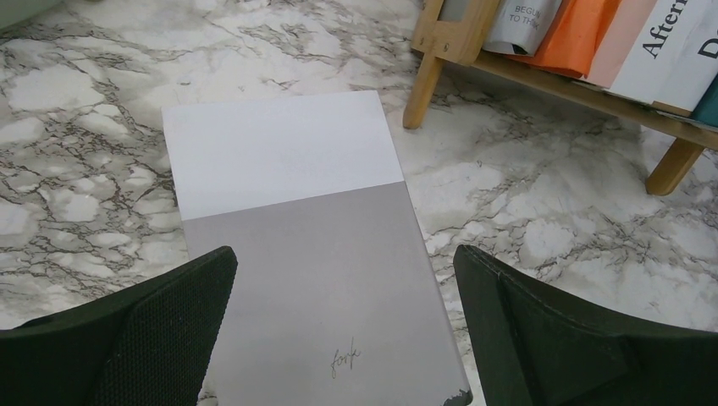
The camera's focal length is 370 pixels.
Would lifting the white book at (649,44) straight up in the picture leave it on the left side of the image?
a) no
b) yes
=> a) no
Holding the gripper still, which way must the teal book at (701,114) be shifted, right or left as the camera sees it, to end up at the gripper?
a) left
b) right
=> a) left
